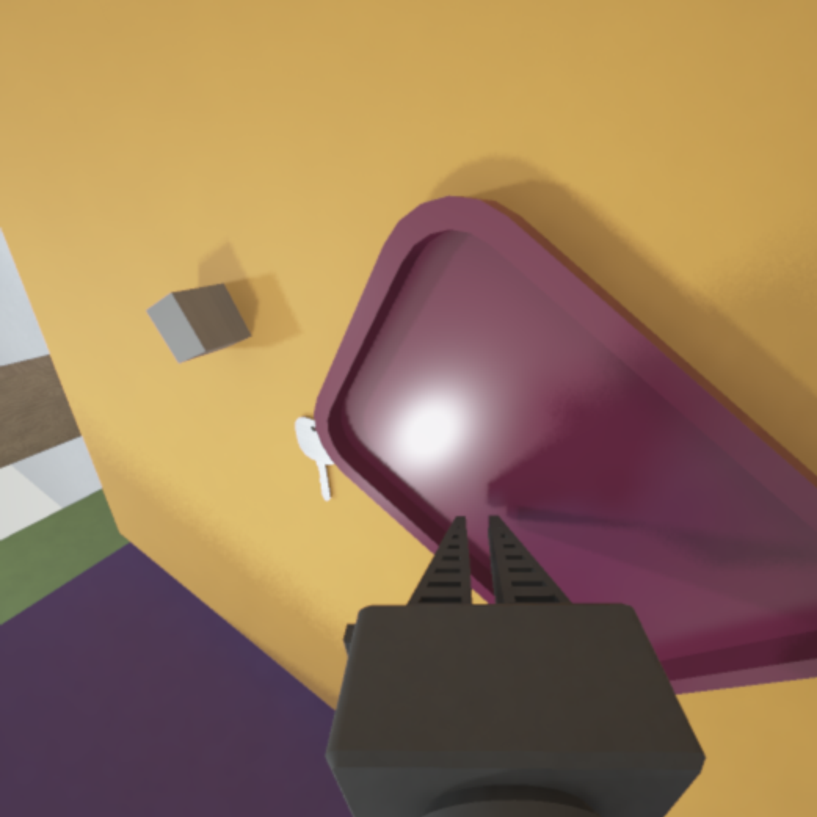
How far off is the key from the hand's fingertips, in millimetres?
100 mm
Say the move that gets the fingers lined up with the tray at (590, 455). [millimetres]
right by 37 mm, up by 41 mm
Starting from the current fingertip position, how should the arm move in the gripper frame to reach the block, in millimetres?
left by 123 mm, up by 73 mm, forward by 48 mm
Gripper needs to face pixel (323, 119). What's the shift across and up/down, in millimetres?
left by 54 mm, up by 139 mm
In the gripper's own frame, where vertically is pixel (406, 104) compared with the gripper's line of pointing, in millimetres?
up by 140 mm
Say whether the arm needs to shift left or right to align with pixel (406, 104).
left
In the wrist cam view, is pixel (504, 148) up or down from where the gripper points, and by how much, in millimetres?
up by 128 mm
